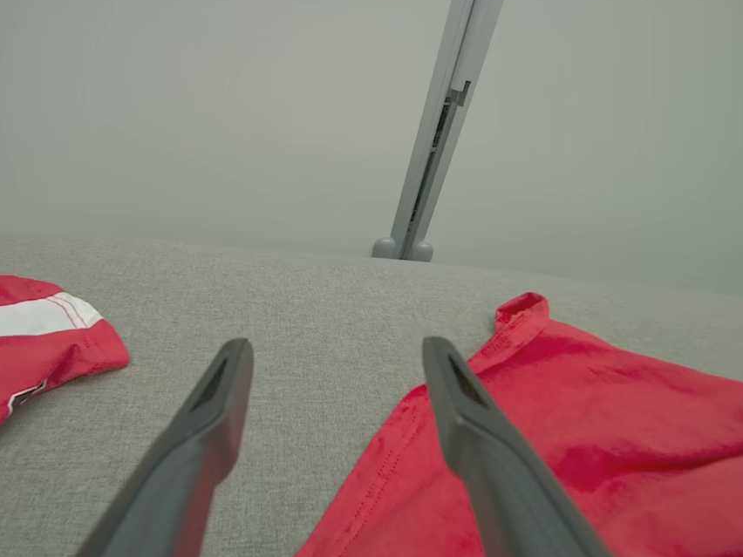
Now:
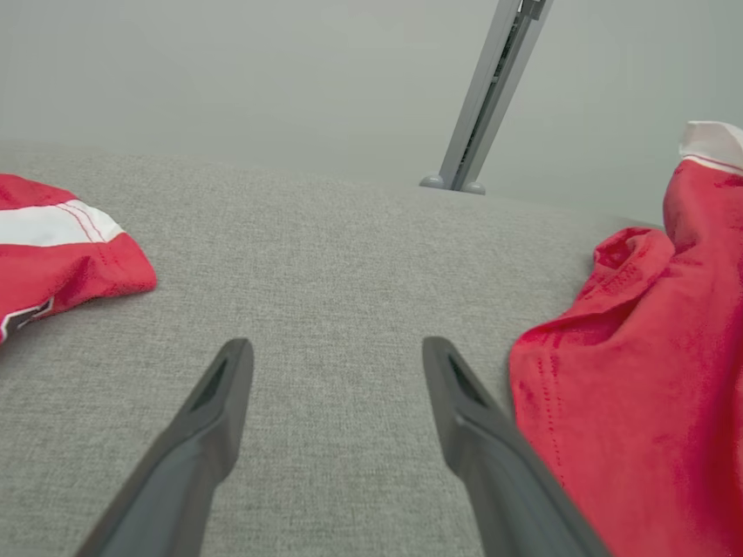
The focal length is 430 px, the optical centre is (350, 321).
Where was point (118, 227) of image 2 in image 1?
[97, 314]
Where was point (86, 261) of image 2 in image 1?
[73, 347]
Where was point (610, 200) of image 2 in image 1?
[547, 251]
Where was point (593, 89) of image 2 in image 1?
[518, 158]
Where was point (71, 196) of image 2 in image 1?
[58, 289]
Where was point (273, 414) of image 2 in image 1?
hidden
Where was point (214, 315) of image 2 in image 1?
[175, 384]
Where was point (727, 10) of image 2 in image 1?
[625, 88]
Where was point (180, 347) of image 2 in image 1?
[147, 412]
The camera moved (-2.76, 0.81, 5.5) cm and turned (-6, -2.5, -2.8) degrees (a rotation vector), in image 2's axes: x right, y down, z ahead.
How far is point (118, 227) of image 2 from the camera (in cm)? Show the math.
In image 1: (97, 314)
Lens distortion: small
With the camera's turn undone = (97, 314) rotated by (6, 2.5, 2.8) degrees = (121, 258)
Shift in y = 258 - 227 = 31 px
Pixels from centre = 258 - 321 = -63 px
Depth = (focal length * move down - pixels from centre * move ahead) / shift = (430 * 0.81 - (-63) * 5.5) / 31 = (348.3 - (-346.5)) / 31 = 694.8 / 31 = 22.4 cm
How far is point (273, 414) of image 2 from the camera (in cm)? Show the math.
In image 1: hidden, so can't triangulate
Depth ≈ 15.7 cm
